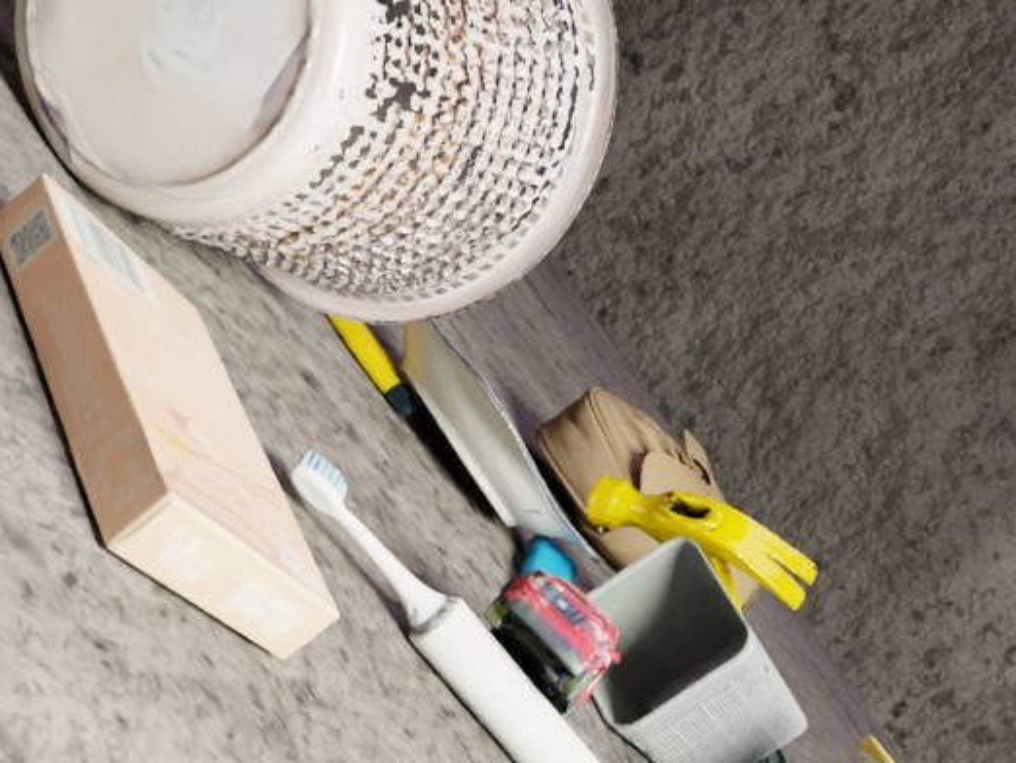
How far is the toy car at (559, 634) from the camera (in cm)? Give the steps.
Opposite edges: (508, 581), (599, 681)
Physical span ≈ 5.6 cm
Span in the image = √((599 - 508)² + (681 - 581)²) = 135 px
Focal length ≈ 1790 px
Distance = focal length · physical span / span in the image = 1790 · 5.6 / 135 = 74.3 cm
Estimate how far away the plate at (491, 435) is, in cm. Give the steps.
Opposite edges: (413, 322), (579, 574)
Physical span ≈ 16.9 cm
Span in the image = √((579 - 413)² + (574 - 322)²) = 302 px
Distance = focal length · physical span / span in the image = 1790 · 16.9 / 302 = 100.2 cm
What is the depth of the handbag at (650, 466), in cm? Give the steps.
Opposite edges: (554, 414), (651, 551)
Physical span ≈ 12.6 cm
Span in the image = √((651 - 554)² + (551 - 414)²) = 168 px
Distance = focal length · physical span / span in the image = 1790 · 12.6 / 168 = 134.2 cm
